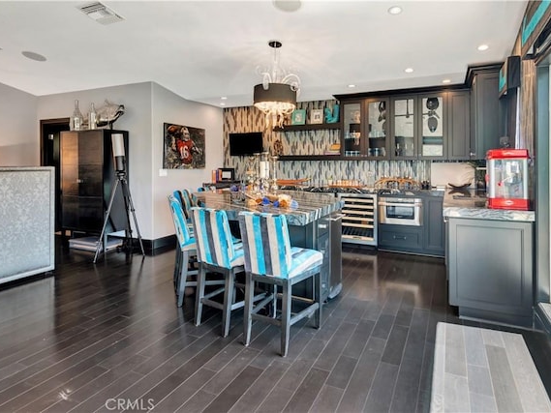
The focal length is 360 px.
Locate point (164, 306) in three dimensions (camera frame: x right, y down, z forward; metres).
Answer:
(-1.07, 0.96, 3.45)

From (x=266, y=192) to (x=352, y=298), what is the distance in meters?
1.44

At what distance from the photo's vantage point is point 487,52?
4070 millimetres

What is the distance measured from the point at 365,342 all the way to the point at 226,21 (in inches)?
132

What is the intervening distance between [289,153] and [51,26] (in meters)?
4.20

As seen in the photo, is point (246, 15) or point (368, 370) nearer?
point (368, 370)

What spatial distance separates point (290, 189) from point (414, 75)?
281cm

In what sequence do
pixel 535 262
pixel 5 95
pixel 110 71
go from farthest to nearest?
pixel 5 95
pixel 110 71
pixel 535 262

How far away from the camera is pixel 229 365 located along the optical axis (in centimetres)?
240

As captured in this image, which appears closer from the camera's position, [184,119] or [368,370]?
[368,370]

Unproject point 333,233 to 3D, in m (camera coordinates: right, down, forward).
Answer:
(0.58, 0.27, 3.50)

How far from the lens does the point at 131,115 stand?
5.96 m

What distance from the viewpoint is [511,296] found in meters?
2.88

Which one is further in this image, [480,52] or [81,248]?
[81,248]

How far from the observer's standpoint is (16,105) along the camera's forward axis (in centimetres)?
672

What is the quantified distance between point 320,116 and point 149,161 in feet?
10.4

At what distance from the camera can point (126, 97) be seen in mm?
5983

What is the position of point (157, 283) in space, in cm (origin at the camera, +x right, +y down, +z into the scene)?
(-137, 90, 414)

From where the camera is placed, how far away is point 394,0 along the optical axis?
316 cm

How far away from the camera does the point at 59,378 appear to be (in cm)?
226

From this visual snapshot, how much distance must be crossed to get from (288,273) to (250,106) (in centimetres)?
555

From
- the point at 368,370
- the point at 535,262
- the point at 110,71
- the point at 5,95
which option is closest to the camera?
the point at 368,370

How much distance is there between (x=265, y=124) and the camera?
285 inches
